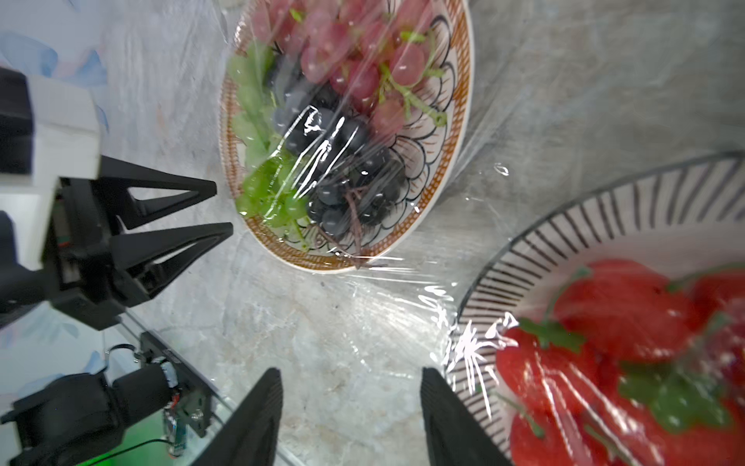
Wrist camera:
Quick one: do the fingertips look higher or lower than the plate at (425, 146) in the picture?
lower
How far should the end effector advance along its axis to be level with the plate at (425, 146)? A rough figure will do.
~4 inches
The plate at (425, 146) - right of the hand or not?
yes
